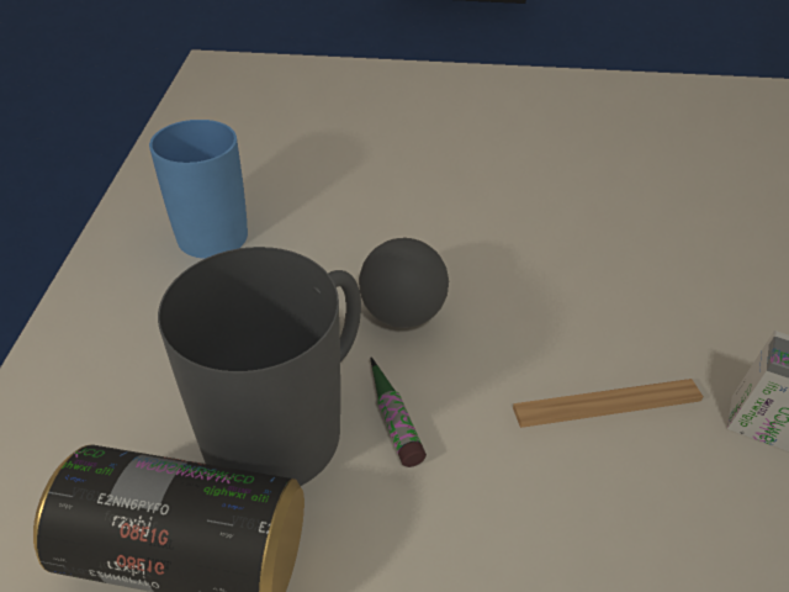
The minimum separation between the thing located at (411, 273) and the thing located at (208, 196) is 121 millimeters.
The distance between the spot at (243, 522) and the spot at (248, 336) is 140 millimeters.
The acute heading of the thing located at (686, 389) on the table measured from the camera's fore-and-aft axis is 77°.
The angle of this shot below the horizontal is 44°.
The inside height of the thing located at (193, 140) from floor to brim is 88 millimeters.
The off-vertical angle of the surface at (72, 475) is 88°.
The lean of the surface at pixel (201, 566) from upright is 37°.
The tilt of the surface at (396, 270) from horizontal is 34°.
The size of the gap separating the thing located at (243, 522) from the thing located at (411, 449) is 69 millimeters.
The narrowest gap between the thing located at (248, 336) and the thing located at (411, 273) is 31 millimeters.
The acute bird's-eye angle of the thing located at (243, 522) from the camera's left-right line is 9°.
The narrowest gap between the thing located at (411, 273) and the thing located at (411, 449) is 28 millimeters.
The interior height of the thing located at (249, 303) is 112 millimeters.
